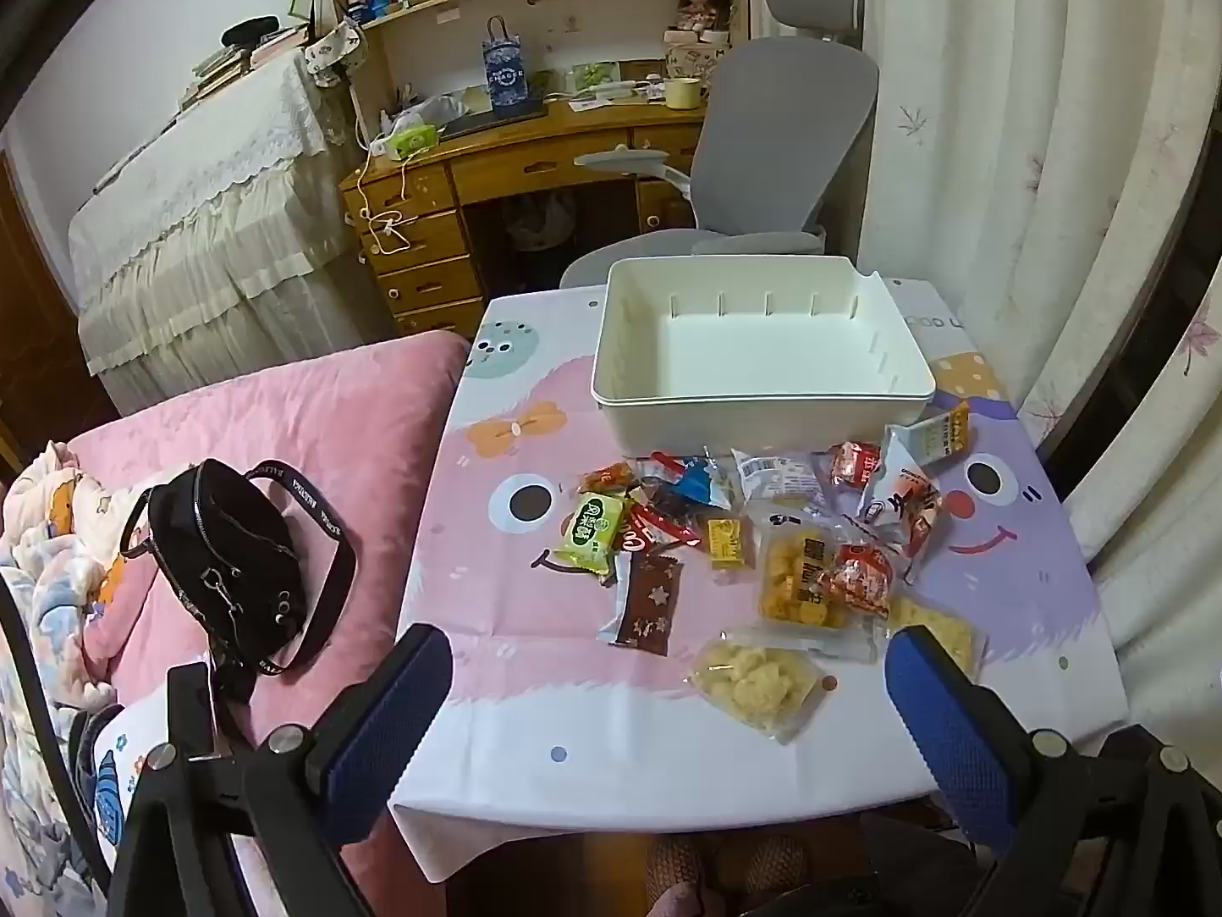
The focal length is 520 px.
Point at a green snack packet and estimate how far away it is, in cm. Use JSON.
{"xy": [588, 541], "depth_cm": 42.1}
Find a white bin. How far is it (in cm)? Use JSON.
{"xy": [752, 353], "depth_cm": 58.9}
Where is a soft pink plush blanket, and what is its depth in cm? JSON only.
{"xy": [358, 418], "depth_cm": 75.4}
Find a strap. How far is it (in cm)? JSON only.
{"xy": [329, 605], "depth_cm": 54.9}
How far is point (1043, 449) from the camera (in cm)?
48.3
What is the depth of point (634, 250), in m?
1.120
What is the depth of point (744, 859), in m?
0.776
